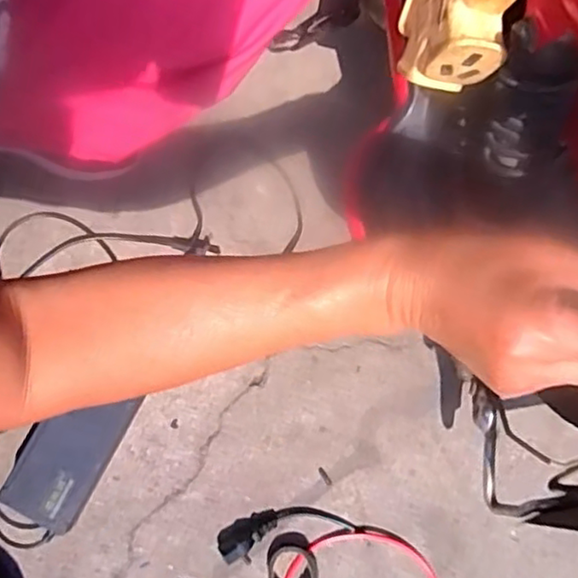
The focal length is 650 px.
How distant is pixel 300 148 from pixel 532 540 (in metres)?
0.516

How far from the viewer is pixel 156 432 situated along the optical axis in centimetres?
72.0

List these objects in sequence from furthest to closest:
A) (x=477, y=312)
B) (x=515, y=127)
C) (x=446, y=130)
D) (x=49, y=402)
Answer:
(x=446, y=130)
(x=515, y=127)
(x=49, y=402)
(x=477, y=312)

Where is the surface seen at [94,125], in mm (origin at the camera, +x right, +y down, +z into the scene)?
(-164, -138, 537)

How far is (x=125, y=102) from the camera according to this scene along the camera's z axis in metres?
0.514

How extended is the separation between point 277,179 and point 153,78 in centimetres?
29.4

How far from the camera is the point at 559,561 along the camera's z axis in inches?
29.45

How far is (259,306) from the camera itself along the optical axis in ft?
1.165

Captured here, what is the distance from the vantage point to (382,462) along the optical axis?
0.747 metres

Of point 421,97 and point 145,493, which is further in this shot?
point 145,493

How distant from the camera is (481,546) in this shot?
74.5 cm

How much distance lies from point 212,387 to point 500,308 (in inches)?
19.27

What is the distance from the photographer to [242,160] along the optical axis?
0.780 m

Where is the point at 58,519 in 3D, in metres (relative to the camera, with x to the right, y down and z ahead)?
(-0.232, 0.232, 0.638)

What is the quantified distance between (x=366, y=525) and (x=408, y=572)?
6.6 cm

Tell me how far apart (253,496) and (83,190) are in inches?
15.80

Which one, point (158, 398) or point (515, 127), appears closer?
point (515, 127)

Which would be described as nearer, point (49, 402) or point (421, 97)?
point (49, 402)

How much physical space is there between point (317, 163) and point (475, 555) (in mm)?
478

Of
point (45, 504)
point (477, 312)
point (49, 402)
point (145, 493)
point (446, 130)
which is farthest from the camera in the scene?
point (145, 493)

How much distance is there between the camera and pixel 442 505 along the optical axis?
2.458 ft

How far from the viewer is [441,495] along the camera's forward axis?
2.462 feet

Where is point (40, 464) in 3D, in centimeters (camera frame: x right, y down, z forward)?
(-25.6, 18.1, 65.1)
